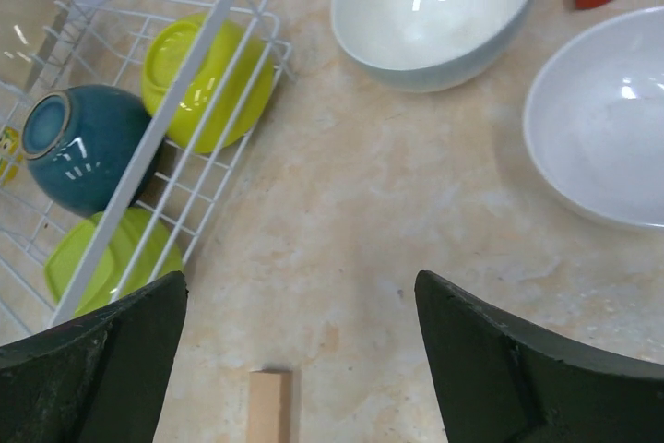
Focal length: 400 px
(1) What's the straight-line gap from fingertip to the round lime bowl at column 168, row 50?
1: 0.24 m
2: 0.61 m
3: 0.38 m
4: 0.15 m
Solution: 1: 0.24 m
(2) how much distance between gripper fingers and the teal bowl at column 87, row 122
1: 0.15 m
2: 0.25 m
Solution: 2: 0.25 m
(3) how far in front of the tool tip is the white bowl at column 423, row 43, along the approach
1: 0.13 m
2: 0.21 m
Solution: 2: 0.21 m
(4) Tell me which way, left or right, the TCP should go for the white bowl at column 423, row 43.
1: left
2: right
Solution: 2: right
